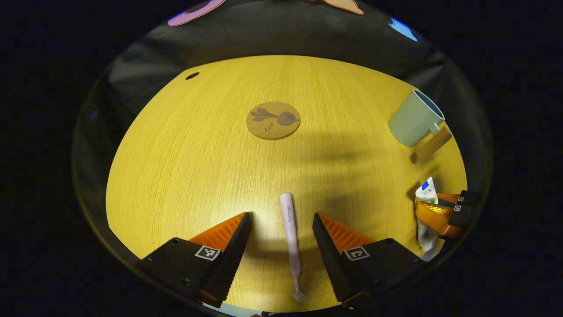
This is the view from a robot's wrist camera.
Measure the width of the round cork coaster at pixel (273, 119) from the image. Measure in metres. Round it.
0.09

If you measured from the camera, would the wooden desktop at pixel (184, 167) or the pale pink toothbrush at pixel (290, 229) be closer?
pale pink toothbrush

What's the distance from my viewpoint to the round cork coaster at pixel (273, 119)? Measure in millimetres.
211

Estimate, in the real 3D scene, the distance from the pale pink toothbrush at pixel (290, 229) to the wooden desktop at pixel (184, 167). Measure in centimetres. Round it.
18

